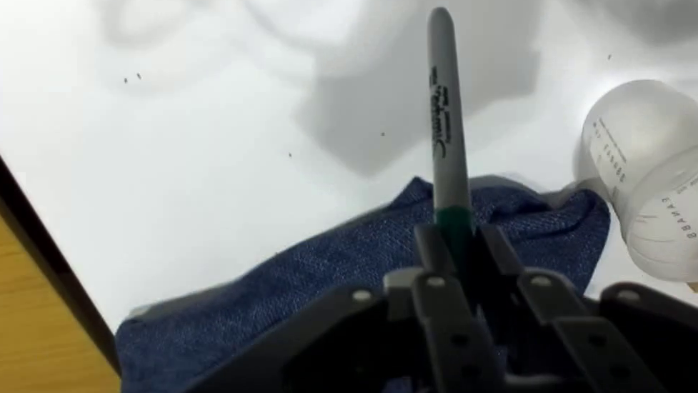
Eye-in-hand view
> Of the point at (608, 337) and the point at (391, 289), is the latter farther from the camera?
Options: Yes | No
Yes
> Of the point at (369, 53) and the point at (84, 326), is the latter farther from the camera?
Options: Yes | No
Yes
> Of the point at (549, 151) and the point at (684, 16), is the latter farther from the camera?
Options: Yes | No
No
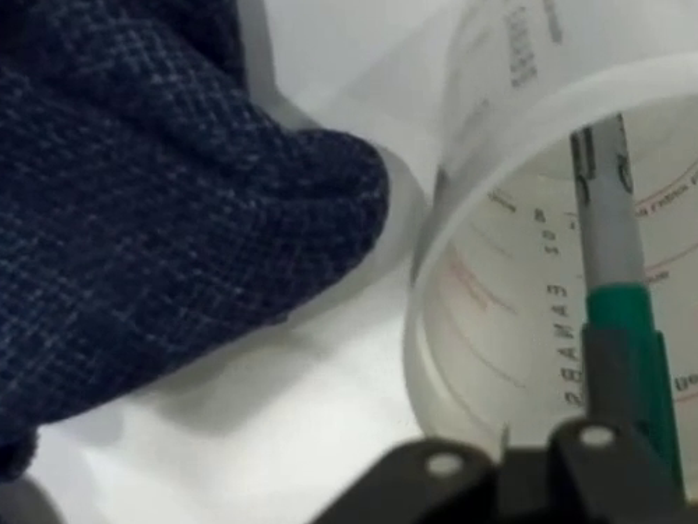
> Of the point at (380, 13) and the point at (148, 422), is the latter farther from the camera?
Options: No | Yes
Yes
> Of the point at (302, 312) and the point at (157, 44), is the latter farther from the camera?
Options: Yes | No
No
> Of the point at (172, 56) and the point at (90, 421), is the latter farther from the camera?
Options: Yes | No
Yes
